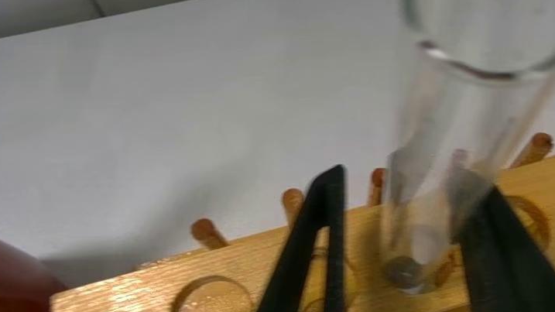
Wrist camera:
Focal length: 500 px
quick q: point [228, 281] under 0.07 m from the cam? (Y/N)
N.
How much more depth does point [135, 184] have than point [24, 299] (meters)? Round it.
Approx. 0.08 m.
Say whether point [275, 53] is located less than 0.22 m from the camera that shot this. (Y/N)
N.
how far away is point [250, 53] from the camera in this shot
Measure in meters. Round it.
Approx. 0.28 m.
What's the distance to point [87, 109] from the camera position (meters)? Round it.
Approx. 0.28 m.
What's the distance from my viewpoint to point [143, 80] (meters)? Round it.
Approx. 0.29 m.
